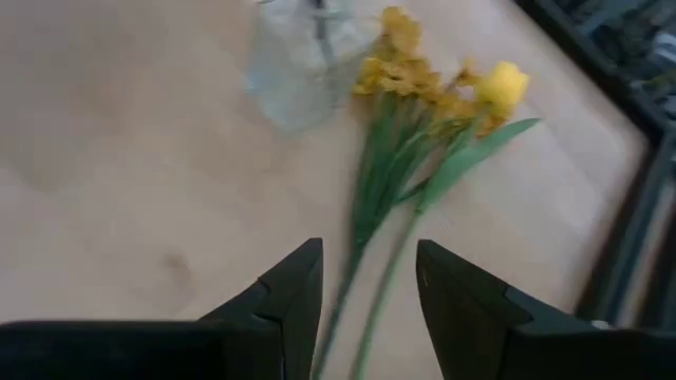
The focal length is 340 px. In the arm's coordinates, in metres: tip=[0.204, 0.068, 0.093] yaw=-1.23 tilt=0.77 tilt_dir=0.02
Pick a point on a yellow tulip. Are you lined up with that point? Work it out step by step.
Yellow tulip: pixel (504, 84)
Where the gripper would land, going straight down: (301, 283)
Error right in the picture ≈ 0.157 m
Error up in the picture ≈ 0.162 m
Picture right, in the arm's axes = (cos(yaw), sin(yaw)) = (cos(-1.23), sin(-1.23)) = (0.334, -0.942)
Picture up, in the arm's axes = (-sin(yaw), cos(yaw)) = (0.942, 0.334)
Move = error right * picture right + error up * picture up = 0.157 * (0.334, -0.942) + 0.162 * (0.942, 0.334) = (0.205, -0.094) m
New position = tip + move = (0.204, 0.068) + (0.205, -0.094) = (0.409, -0.026) m
Distance to move = sqrt(0.205^2 + (-0.094)^2) = 0.226 m
Lined up (within 0.02 m)? 0.226 >= 0.02, so no
